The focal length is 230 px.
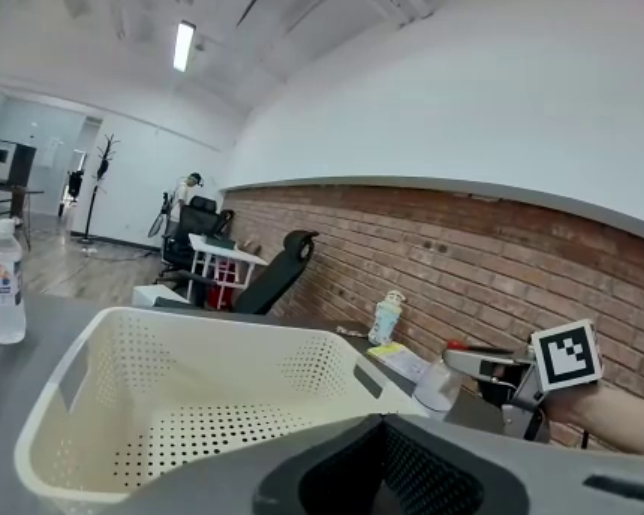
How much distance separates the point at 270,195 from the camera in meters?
2.40

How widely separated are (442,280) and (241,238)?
250.7cm

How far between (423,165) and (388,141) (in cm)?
28.1

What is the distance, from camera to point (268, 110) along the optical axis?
10.338 feet

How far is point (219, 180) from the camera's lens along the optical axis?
4.44 meters

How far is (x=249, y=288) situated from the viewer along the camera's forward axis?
1.42 metres

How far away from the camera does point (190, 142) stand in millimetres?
4029

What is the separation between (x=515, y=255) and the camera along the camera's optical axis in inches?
22.98

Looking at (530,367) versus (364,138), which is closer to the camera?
(530,367)

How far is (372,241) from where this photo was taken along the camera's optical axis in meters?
1.12

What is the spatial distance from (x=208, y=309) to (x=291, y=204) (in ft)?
4.97

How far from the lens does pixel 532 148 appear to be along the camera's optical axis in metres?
0.51

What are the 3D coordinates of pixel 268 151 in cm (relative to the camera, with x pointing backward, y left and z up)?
(-242.0, 58.1, 111.5)

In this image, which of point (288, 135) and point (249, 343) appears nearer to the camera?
point (249, 343)

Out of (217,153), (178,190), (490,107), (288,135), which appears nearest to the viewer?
(490,107)

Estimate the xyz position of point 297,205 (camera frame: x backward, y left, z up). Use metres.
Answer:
(-1.850, 0.199, 0.408)

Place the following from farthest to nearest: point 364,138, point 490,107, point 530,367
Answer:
point 364,138, point 490,107, point 530,367

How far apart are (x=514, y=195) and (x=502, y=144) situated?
0.18 meters

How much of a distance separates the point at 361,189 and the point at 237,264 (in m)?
1.20

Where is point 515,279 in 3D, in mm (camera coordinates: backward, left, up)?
(-563, -618, -45)

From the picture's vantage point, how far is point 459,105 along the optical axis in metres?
0.77

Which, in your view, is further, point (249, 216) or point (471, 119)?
point (249, 216)

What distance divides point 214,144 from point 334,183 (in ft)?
12.96
